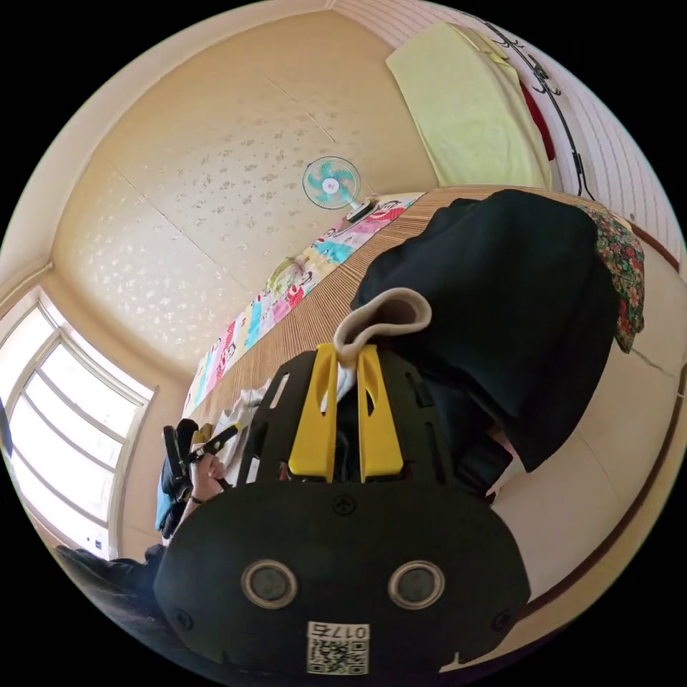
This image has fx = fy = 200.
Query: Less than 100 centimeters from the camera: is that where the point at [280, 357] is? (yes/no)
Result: yes
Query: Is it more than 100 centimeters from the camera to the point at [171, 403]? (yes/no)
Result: yes
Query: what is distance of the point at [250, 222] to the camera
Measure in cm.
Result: 117.4
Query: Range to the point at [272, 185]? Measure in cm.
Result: 107.1
